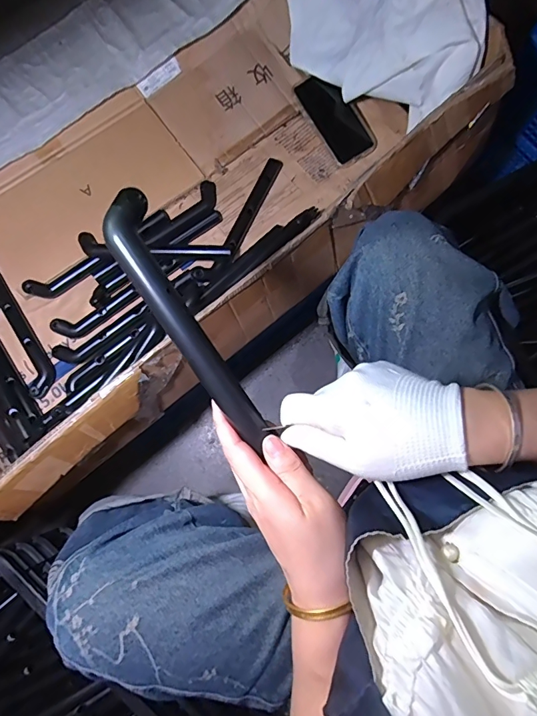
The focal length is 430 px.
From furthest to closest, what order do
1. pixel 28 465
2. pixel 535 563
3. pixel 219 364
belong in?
pixel 28 465
pixel 219 364
pixel 535 563

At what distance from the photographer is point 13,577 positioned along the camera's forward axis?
1.798 ft

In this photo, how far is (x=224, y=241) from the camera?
705 mm

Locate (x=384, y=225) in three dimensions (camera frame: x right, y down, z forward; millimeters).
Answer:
(127, -146, 475)

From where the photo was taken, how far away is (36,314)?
2.237ft

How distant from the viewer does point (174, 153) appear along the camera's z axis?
0.73 meters

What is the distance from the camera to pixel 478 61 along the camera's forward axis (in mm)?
601

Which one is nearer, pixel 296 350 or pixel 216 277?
pixel 216 277

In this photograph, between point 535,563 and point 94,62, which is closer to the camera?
point 535,563

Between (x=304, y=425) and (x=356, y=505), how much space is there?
0.216 feet

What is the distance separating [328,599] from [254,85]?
0.77 meters

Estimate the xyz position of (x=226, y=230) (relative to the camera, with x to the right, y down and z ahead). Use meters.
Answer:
(-0.068, -0.209, 0.710)

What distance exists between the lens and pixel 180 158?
0.73 metres

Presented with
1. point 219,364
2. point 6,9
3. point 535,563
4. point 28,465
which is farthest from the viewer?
point 6,9

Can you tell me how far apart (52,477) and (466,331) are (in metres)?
0.52

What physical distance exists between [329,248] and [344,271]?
0.17 meters

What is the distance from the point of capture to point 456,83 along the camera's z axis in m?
0.62

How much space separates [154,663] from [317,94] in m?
0.81

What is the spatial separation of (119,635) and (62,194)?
2.083ft

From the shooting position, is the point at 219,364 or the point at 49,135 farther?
the point at 49,135

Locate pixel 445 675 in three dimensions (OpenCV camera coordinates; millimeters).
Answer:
(79, 142, 193)

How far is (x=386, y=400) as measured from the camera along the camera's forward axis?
289 millimetres

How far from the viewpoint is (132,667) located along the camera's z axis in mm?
397
